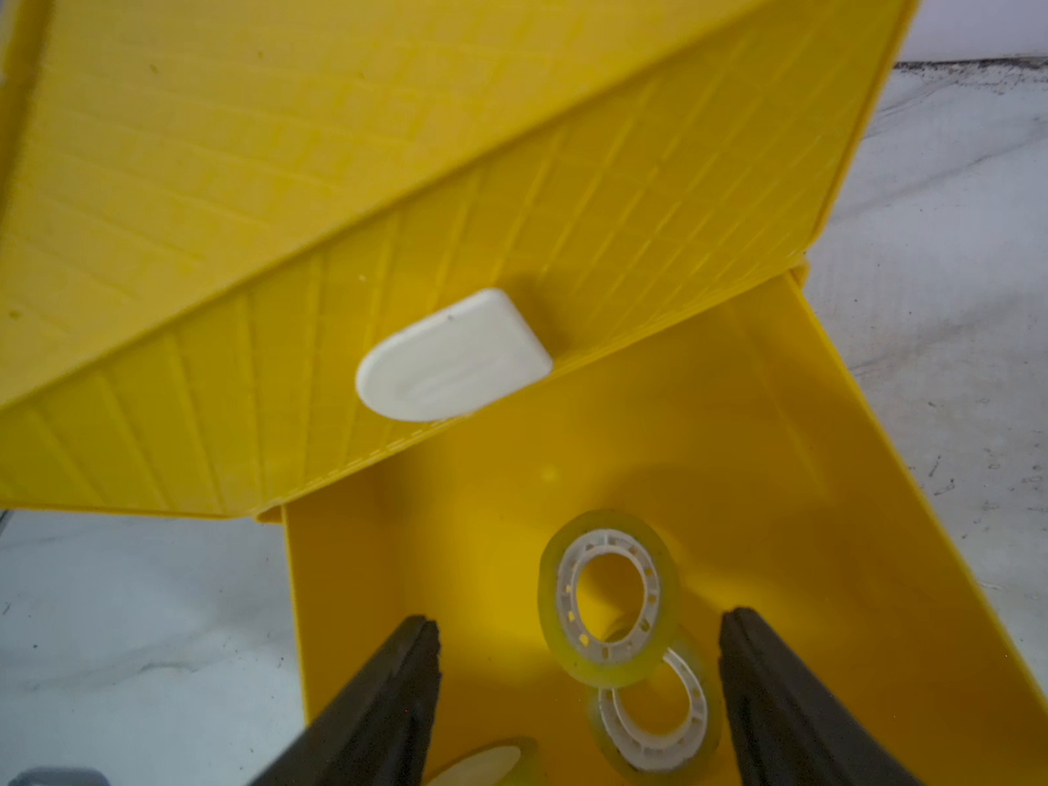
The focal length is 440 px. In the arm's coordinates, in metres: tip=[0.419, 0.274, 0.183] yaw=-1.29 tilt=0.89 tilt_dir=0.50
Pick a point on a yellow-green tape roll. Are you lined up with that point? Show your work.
Yellow-green tape roll: pixel (606, 664)
Going straight down, the gripper lands at: (631, 613)
Offset right in the picture ≈ -0.004 m
Offset up in the picture ≈ -0.012 m
Picture right, in the arm's axes = (cos(yaw), sin(yaw)) = (cos(-1.29), sin(-1.29)) = (0.277, -0.961)
Picture up, in the arm's axes = (-sin(yaw), cos(yaw)) = (0.961, 0.277)
Move = offset right × picture right + offset up × picture up = -0.004 × (0.277, -0.961) + (-0.012) × (0.961, 0.277) = (-0.013, 0.001) m
New position = tip + move = (0.419, 0.274) + (-0.013, 0.001) = (0.406, 0.275) m
Length of the move = √((-0.013)² + 0.001²) = 0.013 m
Lined up (within 0.02 m)? 0.013 < 0.02, so yes
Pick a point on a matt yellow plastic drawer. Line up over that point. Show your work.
Matt yellow plastic drawer: pixel (240, 178)
Going straight down, the gripper lands at: (631, 613)
Offset right in the picture ≈ -0.050 m
Offset up in the picture ≈ 0.073 m
Picture right, in the arm's axes = (cos(yaw), sin(yaw)) = (cos(-1.29), sin(-1.29)) = (0.277, -0.961)
Picture up, in the arm's axes = (-sin(yaw), cos(yaw)) = (0.961, 0.277)
Move = offset right × picture right + offset up × picture up = -0.050 × (0.277, -0.961) + 0.073 × (0.961, 0.277) = (0.056, 0.068) m
New position = tip + move = (0.419, 0.274) + (0.056, 0.068) = (0.475, 0.342) m
Length of the move = √(0.056² + 0.068²) = 0.088 m
Lined up to begin with (within 0.02 m)? 0.088 ≥ 0.02, so no
